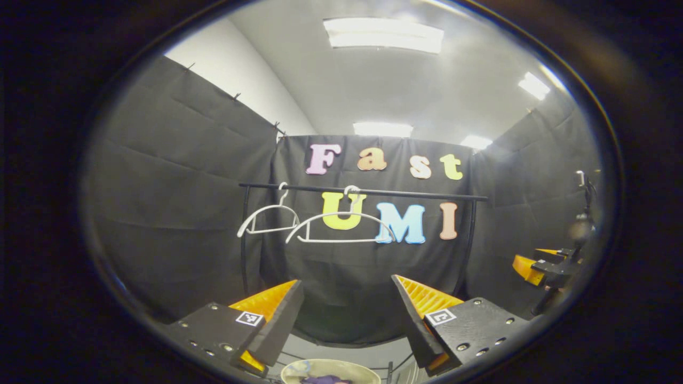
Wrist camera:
the black rail at (363, 191) distance to camera: 57 centimeters
front-most of pixel (219, 160), pixel (251, 152): Pixel (219, 160)
depth of pixel (220, 106): 85 centimeters
